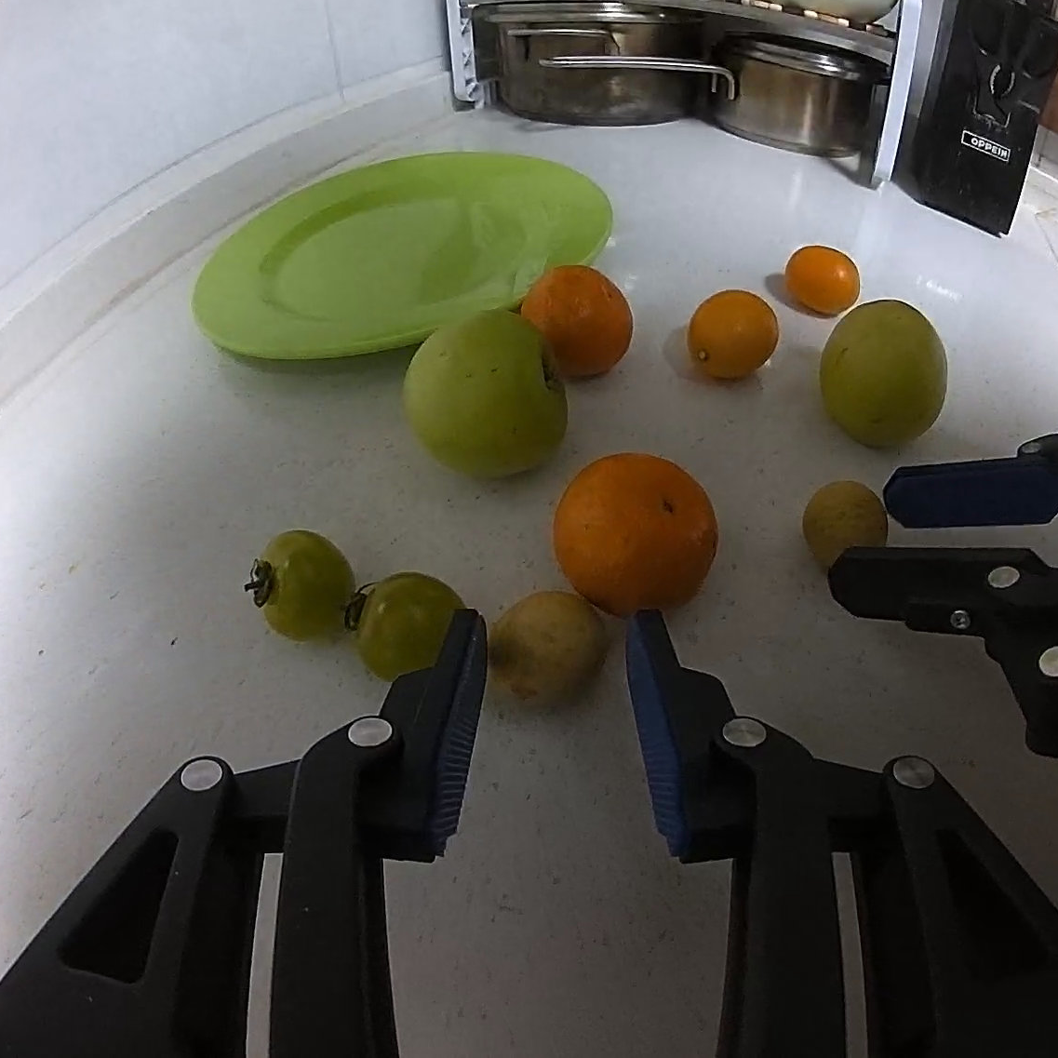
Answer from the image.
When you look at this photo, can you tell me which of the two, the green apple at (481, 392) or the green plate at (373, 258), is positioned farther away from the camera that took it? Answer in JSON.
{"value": "green plate"}
